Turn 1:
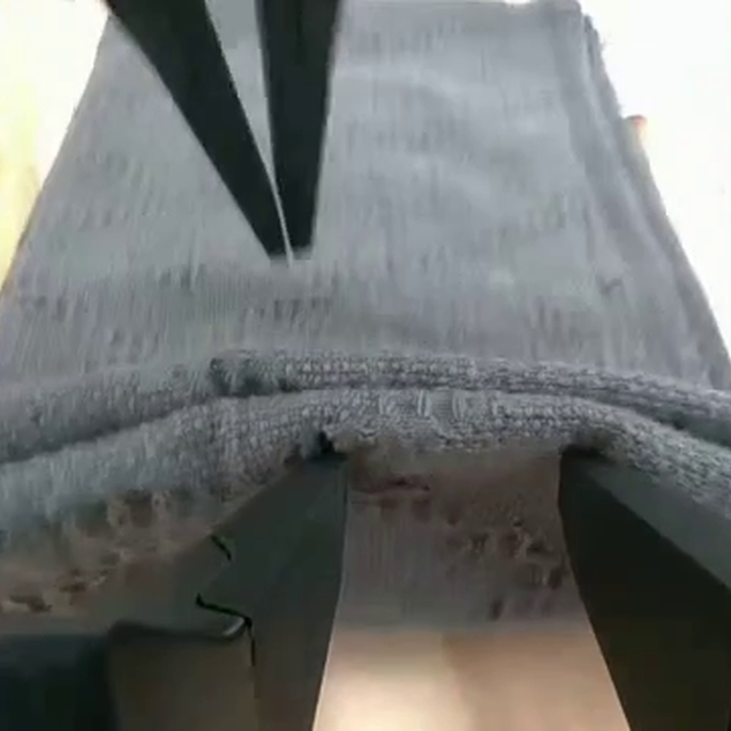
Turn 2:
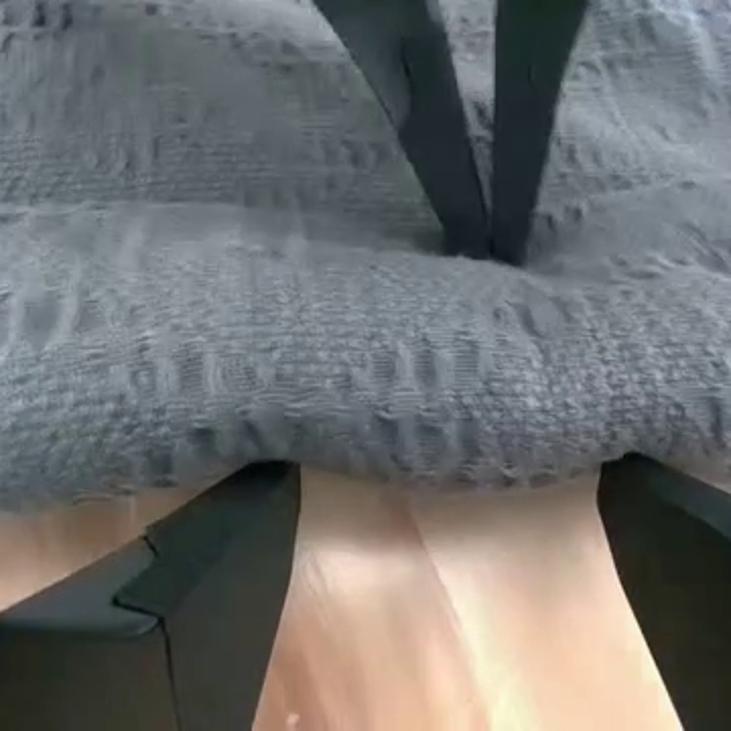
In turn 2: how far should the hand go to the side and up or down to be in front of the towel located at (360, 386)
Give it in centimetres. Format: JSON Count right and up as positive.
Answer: {"right_cm": -1.6, "up_cm": 2.1}
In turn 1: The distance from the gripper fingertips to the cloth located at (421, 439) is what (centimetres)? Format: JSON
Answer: {"result_cm": 1.0}
